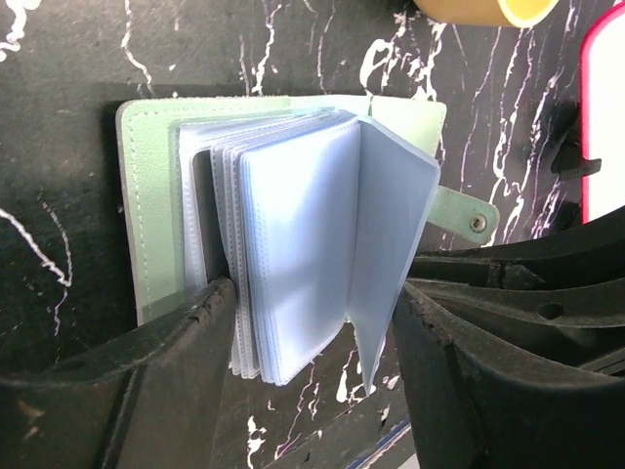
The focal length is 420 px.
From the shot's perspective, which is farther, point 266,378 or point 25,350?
point 266,378

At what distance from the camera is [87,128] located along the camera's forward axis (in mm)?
114

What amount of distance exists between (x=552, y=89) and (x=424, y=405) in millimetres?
291

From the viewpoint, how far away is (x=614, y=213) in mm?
183

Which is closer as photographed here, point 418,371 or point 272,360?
point 418,371

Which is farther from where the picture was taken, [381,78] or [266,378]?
[381,78]

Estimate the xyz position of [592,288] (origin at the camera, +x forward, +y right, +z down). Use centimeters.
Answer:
(16.1, 10.9, 2.1)

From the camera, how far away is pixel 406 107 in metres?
0.194

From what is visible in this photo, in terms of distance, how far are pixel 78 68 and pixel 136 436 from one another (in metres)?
0.090

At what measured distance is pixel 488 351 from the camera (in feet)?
0.274

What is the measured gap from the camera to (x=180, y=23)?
120mm

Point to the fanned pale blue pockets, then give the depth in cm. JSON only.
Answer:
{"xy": [305, 234], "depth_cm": 14.8}

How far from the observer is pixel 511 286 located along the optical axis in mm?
199

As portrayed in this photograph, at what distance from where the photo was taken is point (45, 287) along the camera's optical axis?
4.75 inches

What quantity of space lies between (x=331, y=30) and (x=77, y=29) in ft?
0.282

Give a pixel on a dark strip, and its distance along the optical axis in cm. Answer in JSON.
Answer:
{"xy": [199, 214], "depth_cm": 13.2}

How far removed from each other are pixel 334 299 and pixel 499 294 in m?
0.072

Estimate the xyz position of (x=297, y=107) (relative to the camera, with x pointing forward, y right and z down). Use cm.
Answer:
(15.3, -0.5, -4.6)

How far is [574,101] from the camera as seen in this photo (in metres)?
0.342
